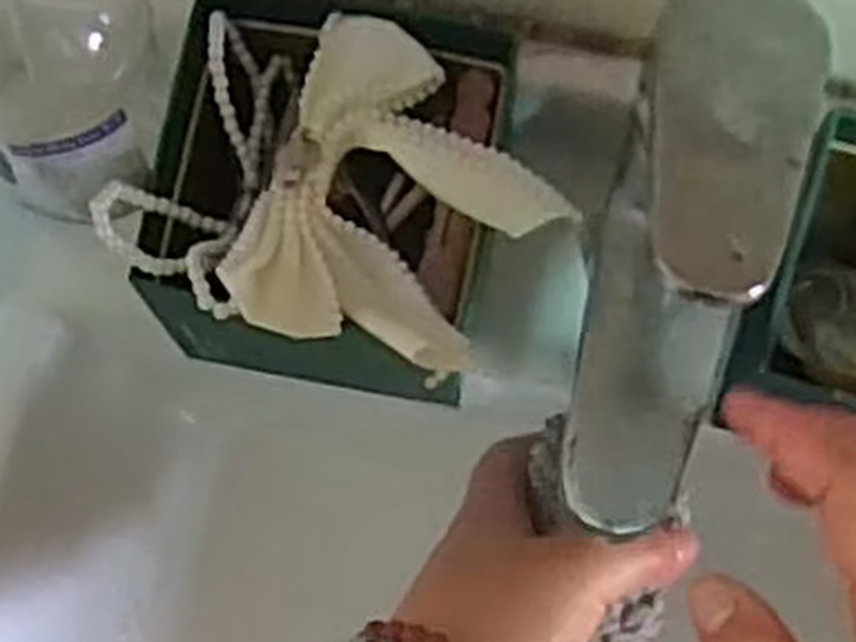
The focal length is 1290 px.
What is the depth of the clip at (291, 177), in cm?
38.6
